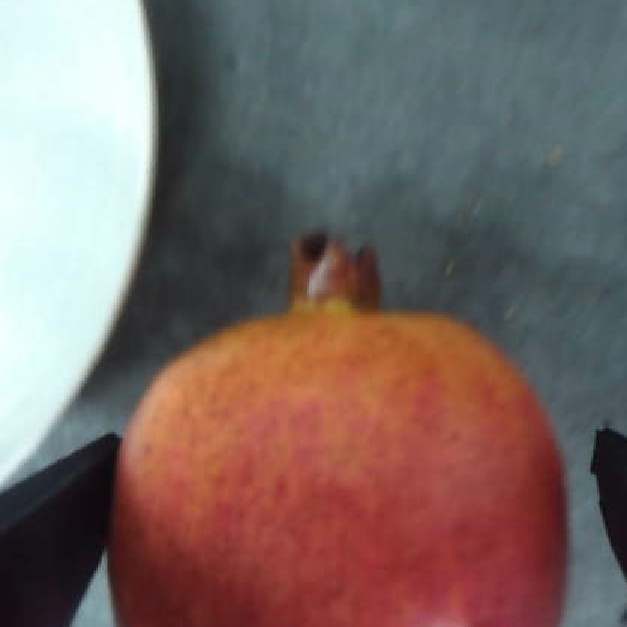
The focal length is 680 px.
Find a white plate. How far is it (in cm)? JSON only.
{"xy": [12, 87], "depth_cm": 15.3}
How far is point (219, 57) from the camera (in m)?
0.149
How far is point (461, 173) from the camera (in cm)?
14.6
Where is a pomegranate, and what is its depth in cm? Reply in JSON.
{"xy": [339, 482], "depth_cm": 8.4}
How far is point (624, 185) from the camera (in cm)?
14.2
